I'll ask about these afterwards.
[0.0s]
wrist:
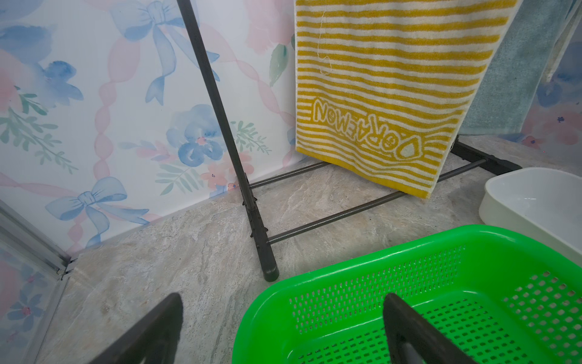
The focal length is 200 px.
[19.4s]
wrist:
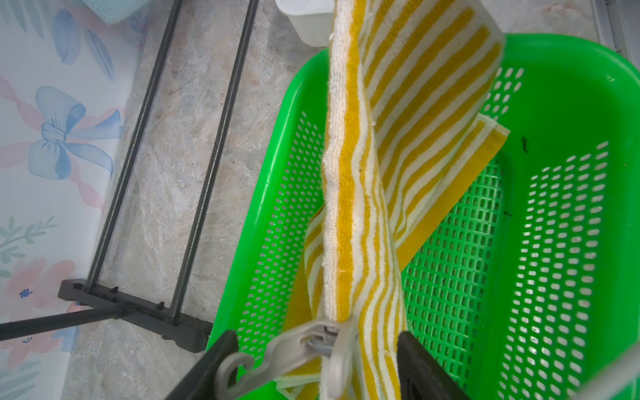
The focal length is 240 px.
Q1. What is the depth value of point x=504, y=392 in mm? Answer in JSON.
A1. {"value_mm": 189}

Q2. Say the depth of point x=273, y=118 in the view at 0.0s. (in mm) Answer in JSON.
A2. {"value_mm": 560}

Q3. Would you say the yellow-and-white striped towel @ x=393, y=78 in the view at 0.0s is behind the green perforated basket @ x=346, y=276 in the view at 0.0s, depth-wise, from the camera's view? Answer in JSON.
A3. {"value": true}

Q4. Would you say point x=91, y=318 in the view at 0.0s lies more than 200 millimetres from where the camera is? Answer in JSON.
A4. {"value": true}

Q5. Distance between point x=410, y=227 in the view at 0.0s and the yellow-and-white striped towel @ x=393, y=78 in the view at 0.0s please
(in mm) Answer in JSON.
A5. {"value_mm": 261}

